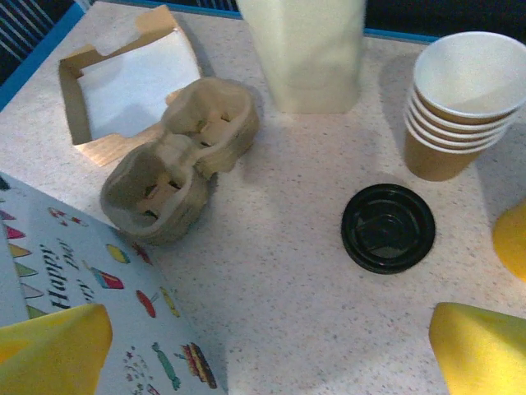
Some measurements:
Determine the physical width of the black lid. In centimetres, please. Just the number.
=> 9.0
Report the depth value at the black lid. In centimetres, please. Just the number.
=> 33.3
